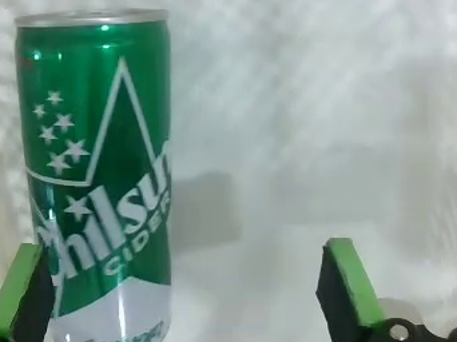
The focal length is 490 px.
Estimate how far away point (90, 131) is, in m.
0.14
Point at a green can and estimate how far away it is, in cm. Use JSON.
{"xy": [94, 68], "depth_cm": 13.3}
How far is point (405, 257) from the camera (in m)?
0.20
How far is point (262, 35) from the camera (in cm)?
18.0
